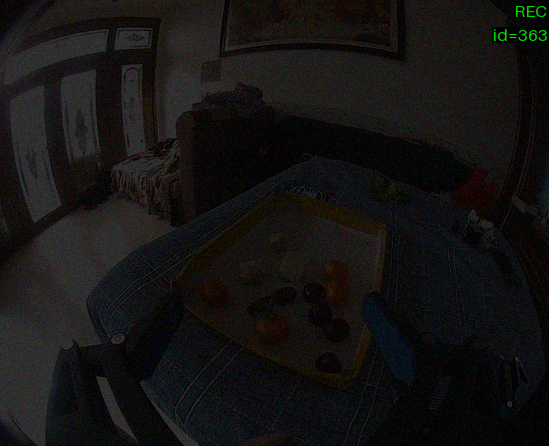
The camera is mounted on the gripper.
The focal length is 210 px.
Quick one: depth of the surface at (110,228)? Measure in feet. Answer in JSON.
{"answer_ft": 5.1}
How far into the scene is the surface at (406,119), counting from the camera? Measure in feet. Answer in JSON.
{"answer_ft": 4.3}
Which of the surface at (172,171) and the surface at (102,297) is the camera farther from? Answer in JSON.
{"answer": "surface at (172,171)"}
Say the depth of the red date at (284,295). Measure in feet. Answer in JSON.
{"answer_ft": 0.8}
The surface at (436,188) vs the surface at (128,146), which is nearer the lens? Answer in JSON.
{"answer": "surface at (436,188)"}
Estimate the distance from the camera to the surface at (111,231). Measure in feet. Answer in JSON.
{"answer_ft": 5.0}
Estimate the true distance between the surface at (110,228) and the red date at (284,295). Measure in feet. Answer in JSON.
{"answer_ft": 6.7}
